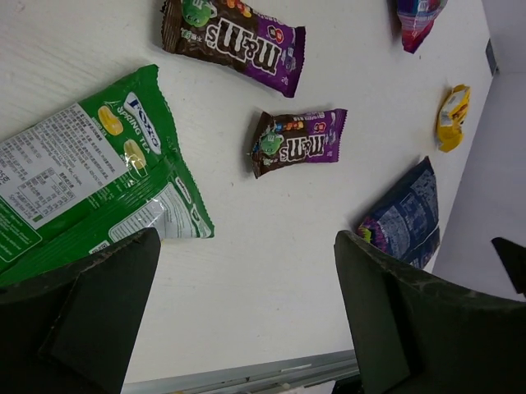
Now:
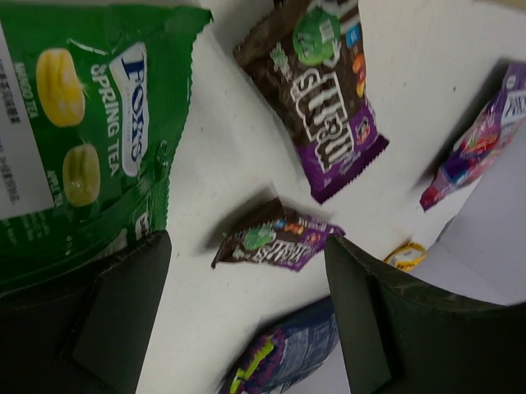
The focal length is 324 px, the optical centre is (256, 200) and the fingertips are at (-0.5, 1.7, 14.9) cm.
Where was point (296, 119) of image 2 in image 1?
[224, 56]
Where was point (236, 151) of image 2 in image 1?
[214, 100]
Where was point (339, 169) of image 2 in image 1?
[285, 67]
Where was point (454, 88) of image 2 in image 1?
out of view
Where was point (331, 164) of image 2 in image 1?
[274, 67]
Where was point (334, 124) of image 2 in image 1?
[250, 43]
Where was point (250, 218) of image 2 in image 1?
[256, 135]
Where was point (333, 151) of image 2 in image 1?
[266, 58]
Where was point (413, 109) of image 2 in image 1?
out of view
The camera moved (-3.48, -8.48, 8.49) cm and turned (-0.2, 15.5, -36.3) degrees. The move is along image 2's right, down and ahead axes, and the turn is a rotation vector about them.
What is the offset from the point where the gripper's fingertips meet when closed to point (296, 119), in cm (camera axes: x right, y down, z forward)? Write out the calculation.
Same point in image 1: (224, 56)
Lens distortion: small
Corrected for the turn = (224, 56) rotated by (0.2, -15.5, 36.3) degrees = (234, 33)
Parallax in y = 33 - 119 = -86 px
Pixels from centre = 33 - 200 = -167 px
Depth = (focal length * move down - pixels from centre * move ahead) / parallax = (324 * (-8.48) - (-167) * 8.49) / (-86) = (-2747.52 - (-1417.83)) / (-86) = -1329.69 / (-86) = 15.5 cm
Right of the camera = (x - centre x) * depth / focal length = (296 - 256) * 15.5 / 324 = 1.9 cm
Down from the camera = (y - centre y) * depth / focal length = (119 - 200) * 15.5 / 324 = -3.9 cm
Offset = (right, down, depth) - fingertips = (1.9, -3.9, 15.5) - (-0.5, 1.7, 14.9) = (2.4, -5.6, 0.6) cm
Between the fingers? no
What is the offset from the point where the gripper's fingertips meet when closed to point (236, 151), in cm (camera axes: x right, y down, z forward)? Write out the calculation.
Same point in image 1: (214, 100)
Lens distortion: small
Corrected for the turn = (214, 100) rotated by (0.2, -15.5, 36.3) degrees = (199, 61)
Parallax in y = 61 - 151 = -90 px
Pixels from centre = 61 - 200 = -139 px
Depth = (focal length * move down - pixels from centre * move ahead) / parallax = (324 * (-8.48) - (-139) * 8.49) / (-90) = (-2747.52 - (-1180.11)) / (-90) = -1567.41 / (-90) = 17.4 cm
Right of the camera = (x - centre x) * depth / focal length = (236 - 256) * 17.4 / 324 = -1.1 cm
Down from the camera = (y - centre y) * depth / focal length = (151 - 200) * 17.4 / 324 = -2.6 cm
Offset = (right, down, depth) - fingertips = (-1.1, -2.6, 17.4) - (-0.5, 1.7, 14.9) = (-0.6, -4.3, 2.5) cm
Between the fingers? no
